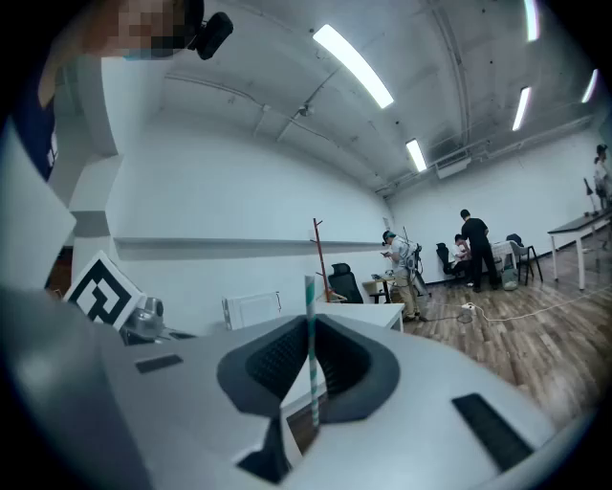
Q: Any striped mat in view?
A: no
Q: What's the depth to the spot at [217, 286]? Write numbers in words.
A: one hundred fourteen centimetres
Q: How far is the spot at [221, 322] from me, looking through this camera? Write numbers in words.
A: one hundred seven centimetres
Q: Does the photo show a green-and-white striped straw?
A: yes
